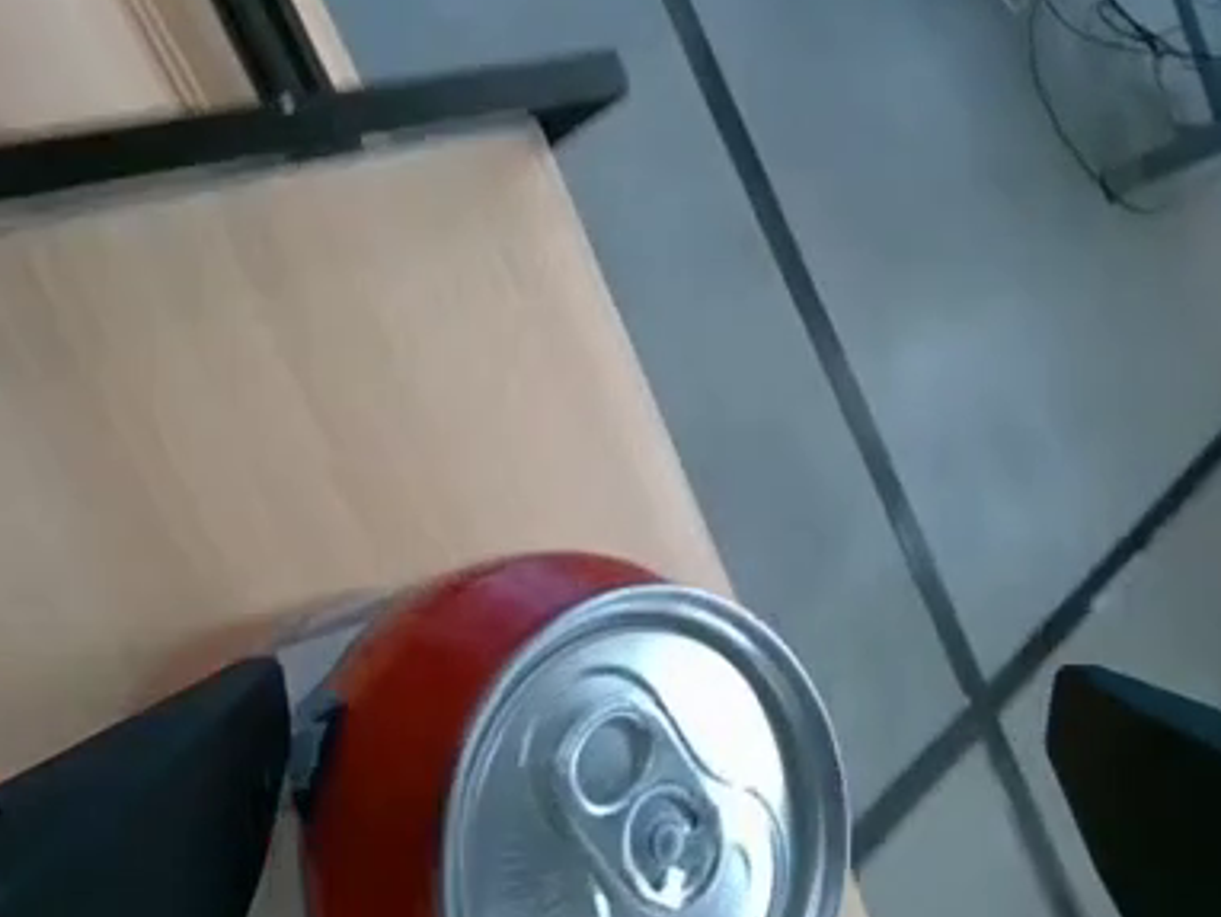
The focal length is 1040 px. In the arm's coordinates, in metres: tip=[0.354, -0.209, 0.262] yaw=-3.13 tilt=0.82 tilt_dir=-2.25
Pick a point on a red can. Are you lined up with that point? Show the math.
Red can: at (628, 829)
Where the gripper would land if lowered straight down: (685, 701)
Gap right in the image ≈ -0.008 m
Gap up in the image ≈ -0.013 m
Image right, in the arm's axes = (cos(yaw), sin(yaw)) = (cos(-3.13), sin(-3.13)) = (-1.000, -0.012)
Image up, in the arm's axes = (-sin(yaw), cos(yaw)) = (0.012, -1.000)
Move = gap right · image right + gap up · image up = -0.008 · (-1.000, -0.012) + (-0.013) · (0.012, -1.000) = (0.008, 0.013) m
New position = tip + move = (0.354, -0.209) + (0.008, 0.013) = (0.362, -0.196) m
Length of the move = √(0.008² + 0.013²) = 0.015 m
Lined up (within 0.02 m)? 0.015 < 0.02, so yes
